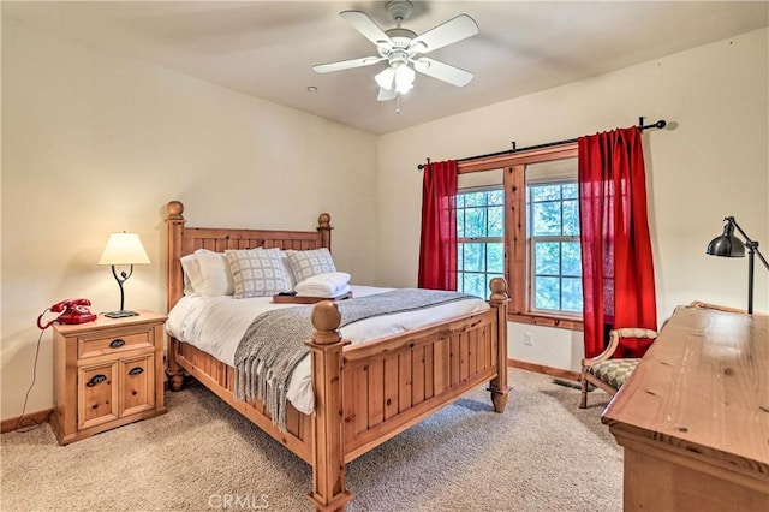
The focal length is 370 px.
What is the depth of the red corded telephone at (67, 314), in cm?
240.8
